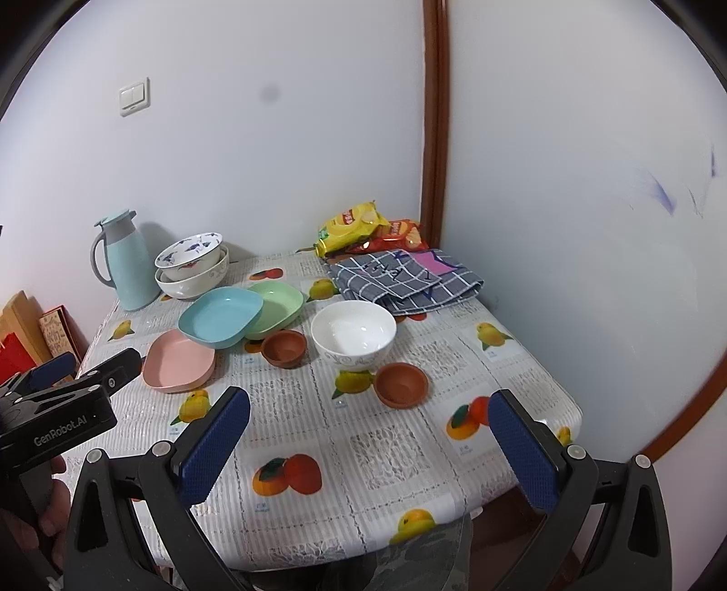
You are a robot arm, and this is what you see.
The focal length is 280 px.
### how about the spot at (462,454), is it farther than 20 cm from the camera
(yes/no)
yes

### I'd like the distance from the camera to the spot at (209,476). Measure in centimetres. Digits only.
6.9

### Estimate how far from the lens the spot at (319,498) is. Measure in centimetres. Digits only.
25.2

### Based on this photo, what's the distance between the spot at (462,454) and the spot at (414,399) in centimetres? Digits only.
9.6

